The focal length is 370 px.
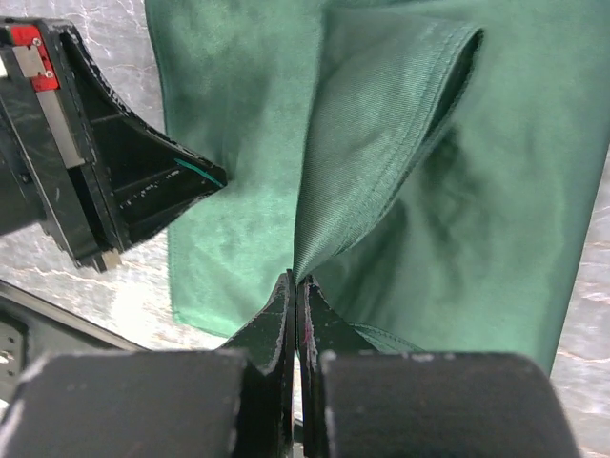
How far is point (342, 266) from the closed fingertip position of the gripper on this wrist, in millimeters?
81

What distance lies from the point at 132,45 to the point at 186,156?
0.094 metres

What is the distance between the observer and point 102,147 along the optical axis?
165 millimetres

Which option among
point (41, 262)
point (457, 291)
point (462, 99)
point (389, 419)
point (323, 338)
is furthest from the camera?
point (41, 262)

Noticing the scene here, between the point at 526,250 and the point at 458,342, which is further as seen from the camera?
the point at 458,342

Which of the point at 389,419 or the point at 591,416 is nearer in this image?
the point at 389,419

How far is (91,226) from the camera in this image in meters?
0.164

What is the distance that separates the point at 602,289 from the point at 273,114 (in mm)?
215

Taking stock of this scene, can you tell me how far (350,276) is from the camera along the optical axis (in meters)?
0.227

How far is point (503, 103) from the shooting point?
0.188 metres

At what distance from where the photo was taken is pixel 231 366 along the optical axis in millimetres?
34

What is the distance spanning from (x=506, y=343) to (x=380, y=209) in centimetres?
12.9

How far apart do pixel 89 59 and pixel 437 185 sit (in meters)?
0.173

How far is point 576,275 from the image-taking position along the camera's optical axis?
0.687ft

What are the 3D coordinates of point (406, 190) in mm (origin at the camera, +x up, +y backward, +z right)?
(22, -207, 57)

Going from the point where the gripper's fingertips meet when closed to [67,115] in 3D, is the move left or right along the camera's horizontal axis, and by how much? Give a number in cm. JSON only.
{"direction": "left", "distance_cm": 8.7}

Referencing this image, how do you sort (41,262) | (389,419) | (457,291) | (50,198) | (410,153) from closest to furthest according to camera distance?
(389,419) → (50,198) → (410,153) → (457,291) → (41,262)

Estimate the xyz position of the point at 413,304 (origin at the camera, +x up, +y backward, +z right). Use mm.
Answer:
(-45, -222, 65)

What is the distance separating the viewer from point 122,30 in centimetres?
23.3

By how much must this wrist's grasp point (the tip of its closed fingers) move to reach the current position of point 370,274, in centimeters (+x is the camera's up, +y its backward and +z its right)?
(-0.6, -7.5, 4.2)

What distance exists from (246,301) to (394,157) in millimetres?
159

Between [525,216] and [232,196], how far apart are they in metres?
0.174

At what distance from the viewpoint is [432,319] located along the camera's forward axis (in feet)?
0.730

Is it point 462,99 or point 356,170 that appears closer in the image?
point 356,170

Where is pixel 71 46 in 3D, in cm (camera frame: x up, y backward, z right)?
(6.8, -13.7, -8.6)

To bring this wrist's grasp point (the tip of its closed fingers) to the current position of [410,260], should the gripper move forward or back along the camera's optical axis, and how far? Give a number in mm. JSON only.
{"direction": "forward", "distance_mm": 66}

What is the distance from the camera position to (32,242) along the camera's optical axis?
1.002ft
